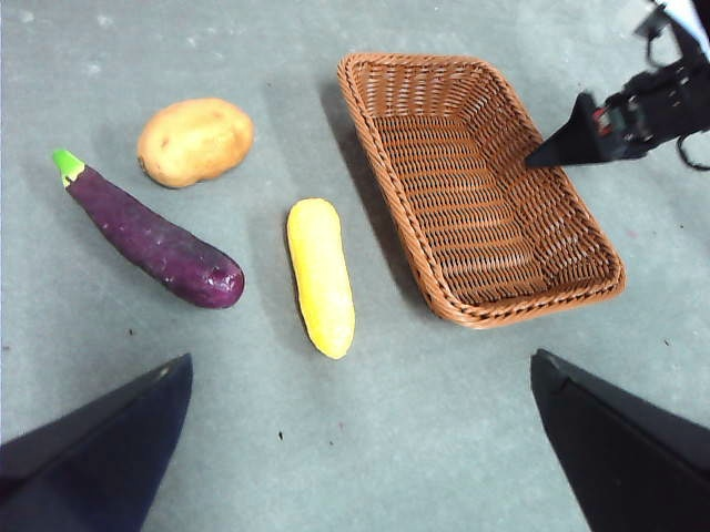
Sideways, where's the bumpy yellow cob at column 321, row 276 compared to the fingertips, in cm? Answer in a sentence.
The lateral move that lines the hand up with the bumpy yellow cob at column 321, row 276 is 3.1 centimetres left.
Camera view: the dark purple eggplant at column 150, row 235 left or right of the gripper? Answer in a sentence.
To line up with the dark purple eggplant at column 150, row 235, the gripper must shift left.
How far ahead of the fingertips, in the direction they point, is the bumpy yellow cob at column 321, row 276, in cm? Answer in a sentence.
Counting only the direction the gripper points, the bumpy yellow cob at column 321, row 276 is ahead of the jaw tips by 23.3 centimetres.
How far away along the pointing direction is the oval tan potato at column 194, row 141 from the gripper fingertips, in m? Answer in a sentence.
The gripper's remaining advance to be level with the oval tan potato at column 194, row 141 is 0.281 metres.
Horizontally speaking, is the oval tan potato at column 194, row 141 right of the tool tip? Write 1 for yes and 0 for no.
0
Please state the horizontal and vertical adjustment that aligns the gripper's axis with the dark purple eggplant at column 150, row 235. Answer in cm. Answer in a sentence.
The sideways and vertical offset from the gripper's axis to the dark purple eggplant at column 150, row 235 is 14.8 centimetres left and 3.1 centimetres down.
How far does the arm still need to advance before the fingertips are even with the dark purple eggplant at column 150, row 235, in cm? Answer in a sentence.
The forward distance from the fingertips along the tool axis to the dark purple eggplant at column 150, row 235 is 22.2 centimetres.
